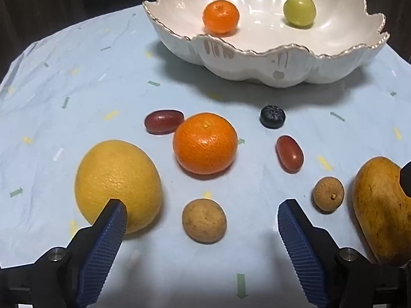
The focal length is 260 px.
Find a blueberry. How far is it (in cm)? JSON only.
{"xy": [272, 116], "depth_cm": 21.1}
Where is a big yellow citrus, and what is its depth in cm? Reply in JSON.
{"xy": [118, 182], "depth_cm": 13.1}
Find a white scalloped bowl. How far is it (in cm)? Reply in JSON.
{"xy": [290, 68], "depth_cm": 18.9}
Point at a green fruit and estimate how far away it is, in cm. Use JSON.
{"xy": [299, 10], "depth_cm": 30.6}
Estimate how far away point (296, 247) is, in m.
0.091
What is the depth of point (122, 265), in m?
0.141
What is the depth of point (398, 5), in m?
0.437
